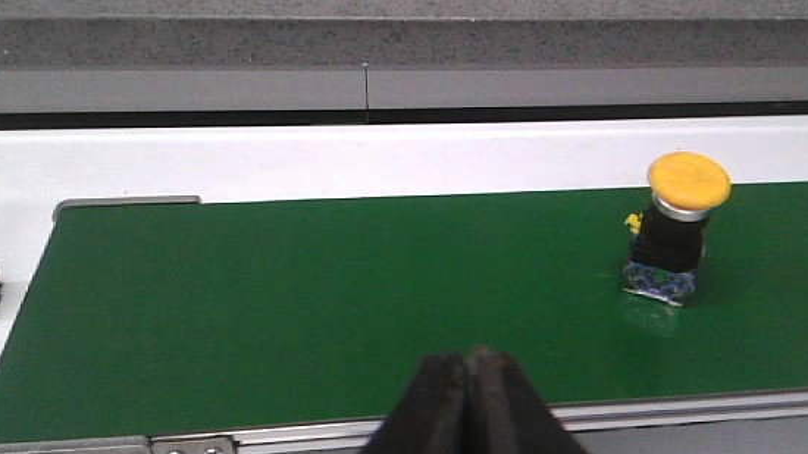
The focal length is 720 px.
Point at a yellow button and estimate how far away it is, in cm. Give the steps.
Position in the image: (686, 179)
Edges: (650, 180), (729, 180)
Size in the image = 729 - 650 = 79 px
Real size ≈ 3.7 cm
Depth = focal length · real size / size in the image = 720 · 3.7 / 79 = 33.7 cm
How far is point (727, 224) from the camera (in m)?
0.43
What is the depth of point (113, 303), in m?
0.36
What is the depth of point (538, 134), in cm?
59.6
